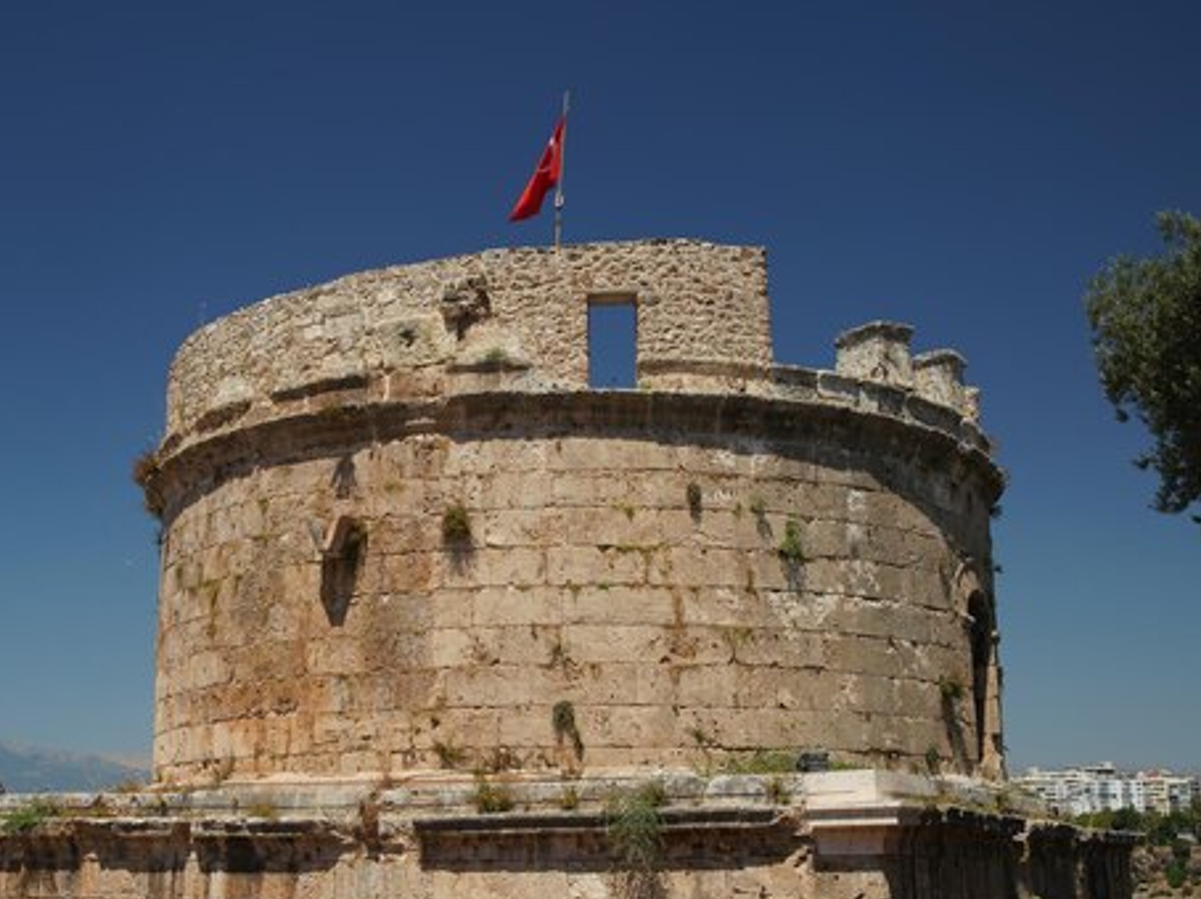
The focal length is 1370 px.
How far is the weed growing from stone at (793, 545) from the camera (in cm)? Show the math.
Edge pixels: (789, 519), (797, 565)
Physical size: about 36.4 cm
Size in pixels = sqrt((797 - 789)^2 + (565 - 519)^2) = 47 px
Depth = focal length * physical size / size in pixels = 1370 * 36.4 / 47 = 1061.0 cm
